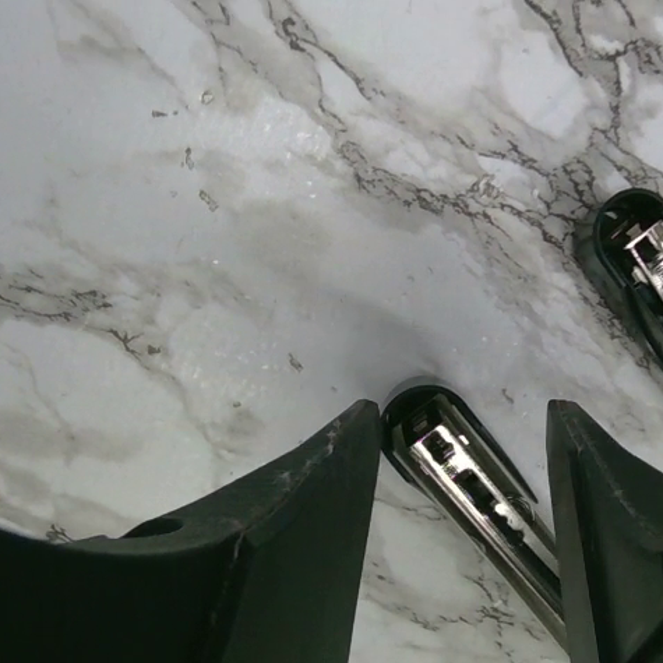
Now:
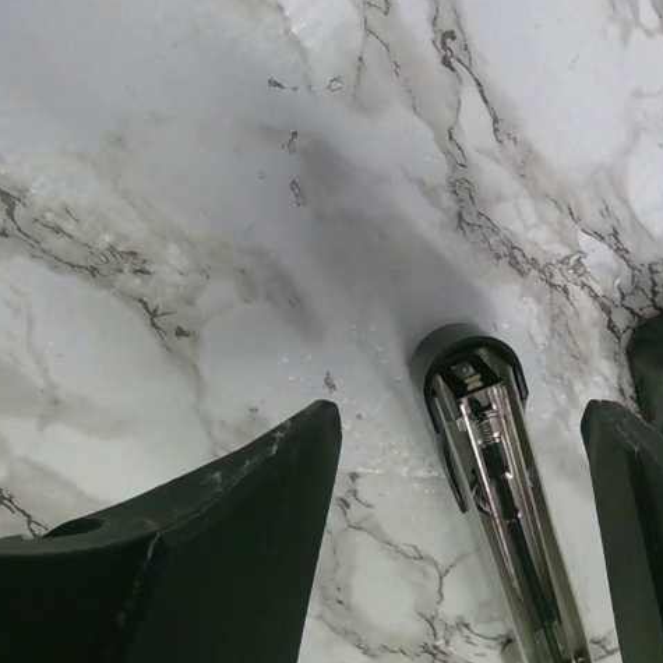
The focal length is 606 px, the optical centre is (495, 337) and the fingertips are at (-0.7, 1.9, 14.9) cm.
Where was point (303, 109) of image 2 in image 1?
[188, 127]
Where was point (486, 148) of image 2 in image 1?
[358, 108]
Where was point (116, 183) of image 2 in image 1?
[61, 237]
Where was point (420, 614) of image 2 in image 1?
[466, 577]
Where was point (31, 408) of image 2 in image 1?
[54, 447]
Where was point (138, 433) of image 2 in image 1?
[147, 450]
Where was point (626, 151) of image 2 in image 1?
[493, 68]
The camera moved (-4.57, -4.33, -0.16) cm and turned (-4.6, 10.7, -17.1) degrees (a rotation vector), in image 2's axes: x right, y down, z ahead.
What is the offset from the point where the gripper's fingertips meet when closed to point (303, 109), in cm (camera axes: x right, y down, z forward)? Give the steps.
Same point in image 1: (188, 127)
Lens distortion: small
With the camera's turn undone = (188, 127) rotated by (4.6, -10.7, 17.1) degrees = (114, -70)
Disparity in x = 114 − 303 = -189 px
Pixels from centre = 114 − 495 = -381 px
Depth = (focal length × move right − pixels from centre × move ahead) / disparity = (606 × (-4.57) − (-381) × (-0.16)) / (-189) = (-2769.42 − 60.96) / (-189) = -2830.38 / (-189) = 15.0 cm
Right of the camera = (x − centre x) × depth / focal length = (303 − 495) × 15.0 / 606 = -4.8 cm
Down from the camera = (y − centre y) × depth / focal length = (109 − 337) × 15.0 / 606 = -5.6 cm
From the fingertips = (right, down, depth) − fingertips = (-4.8, -5.6, 15.0) − (-0.7, 1.9, 14.9) = (-4.1, -7.5, 0.1) cm
If I closed now, would that point be between the fingertips? no
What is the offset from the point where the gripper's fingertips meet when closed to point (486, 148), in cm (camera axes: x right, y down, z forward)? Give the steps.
Same point in image 1: (358, 108)
Lens distortion: small
With the camera's turn undone = (358, 108) rotated by (4.6, -10.7, 17.1) degrees = (316, -14)
Disparity in x = 316 − 486 = -170 px
Pixels from centre = 316 − 495 = -179 px
Depth = (focal length × move right − pixels from centre × move ahead) / disparity = (606 × (-4.57) − (-179) × (-0.16)) / (-170) = (-2769.42 − 28.64) / (-170) = -2798.06 / (-170) = 16.5 cm
Right of the camera = (x − centre x) × depth / focal length = (486 − 495) × 16.5 / 606 = -0.2 cm
Down from the camera = (y − centre y) × depth / focal length = (148 − 337) × 16.5 / 606 = -5.1 cm
From the fingertips = (right, down, depth) − fingertips = (-0.2, -5.1, 16.5) − (-0.7, 1.9, 14.9) = (0.5, -7.0, 1.6) cm
If I closed now, would that point be between the fingertips? no
